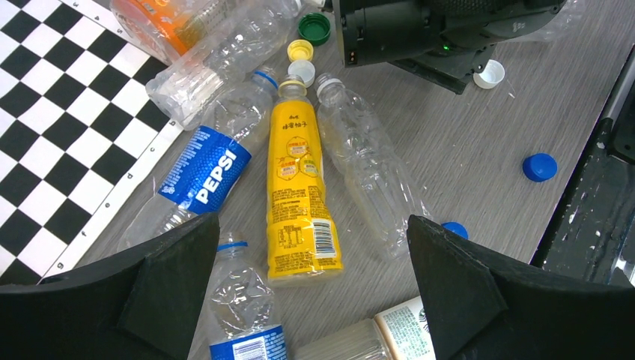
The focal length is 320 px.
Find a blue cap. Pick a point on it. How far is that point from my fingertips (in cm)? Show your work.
Where the fingertips would meet: pixel (310, 220), depth: about 14.9 cm
Blue cap: pixel (538, 164), depth: about 34.3 cm
Ahead = object depth - fingertip depth = 34.3 - 14.9 = 19.4 cm
Right of the fingertips: about 24.0 cm
Down from the fingertips: about -3.5 cm
Total distance = sqrt(ahead^2 + right^2 + down^2) = sqrt(19.4^2 + 24.0^2 + (-3.5)^2) = 31.1 cm
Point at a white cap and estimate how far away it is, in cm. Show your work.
Location: (493, 78)
Edge pixels: (478, 86), (501, 65)
Size in the image = sqrt((501 - 478)^2 + (86 - 65)^2) = 31 px
Physical size: about 3.6 cm
Distance from the camera = focal length * physical size / size in the image = 320 * 3.6 / 31 = 37.2 cm
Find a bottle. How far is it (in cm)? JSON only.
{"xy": [380, 184], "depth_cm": 30.2}
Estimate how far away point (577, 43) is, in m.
0.400
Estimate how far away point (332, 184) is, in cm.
34.9
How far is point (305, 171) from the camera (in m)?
0.285
